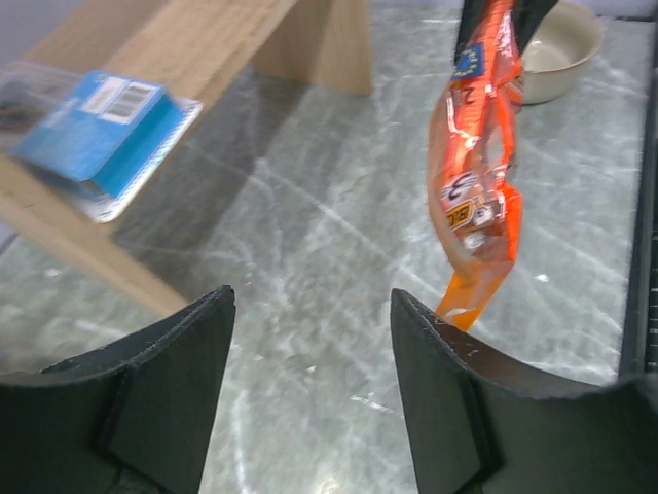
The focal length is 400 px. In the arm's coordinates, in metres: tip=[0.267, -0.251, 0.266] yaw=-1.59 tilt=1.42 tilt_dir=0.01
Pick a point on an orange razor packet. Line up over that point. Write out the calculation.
Orange razor packet: pixel (476, 206)
Where the gripper would land: (367, 411)
Error right in the picture ≈ 0.060 m
Error up in the picture ≈ 0.021 m
Picture right, in the arm's axes = (cos(yaw), sin(yaw)) = (cos(-1.59), sin(-1.59)) = (-0.019, -1.000)
Picture up, in the arm's axes = (-sin(yaw), cos(yaw)) = (1.000, -0.019)
Move = error right * picture right + error up * picture up = 0.060 * (-0.019, -1.000) + 0.021 * (1.000, -0.019) = (0.020, -0.060) m
New position = tip + move = (0.267, -0.251) + (0.020, -0.060) = (0.287, -0.311) m
Length of the move = sqrt(0.020^2 + (-0.060)^2) = 0.063 m
Already lined up (within 0.02 m)? 0.063 >= 0.02, so no
